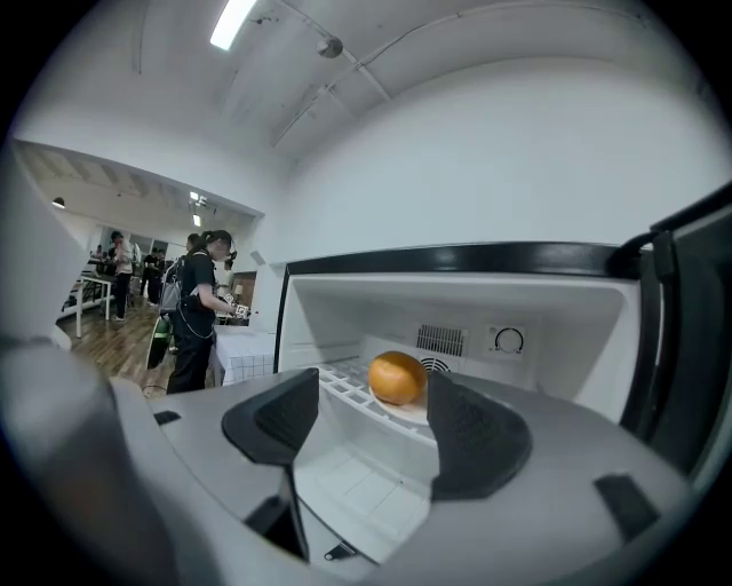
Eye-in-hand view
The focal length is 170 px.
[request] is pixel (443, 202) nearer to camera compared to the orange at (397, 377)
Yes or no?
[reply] no
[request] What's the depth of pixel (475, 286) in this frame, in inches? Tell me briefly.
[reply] Estimated at 4.4 inches.
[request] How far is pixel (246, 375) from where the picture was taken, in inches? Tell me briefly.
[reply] 32.7 inches.
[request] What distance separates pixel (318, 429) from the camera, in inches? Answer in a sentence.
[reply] I'd say 12.0 inches.
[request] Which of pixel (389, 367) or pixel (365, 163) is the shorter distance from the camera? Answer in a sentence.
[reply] It looks like pixel (389, 367) is nearer.
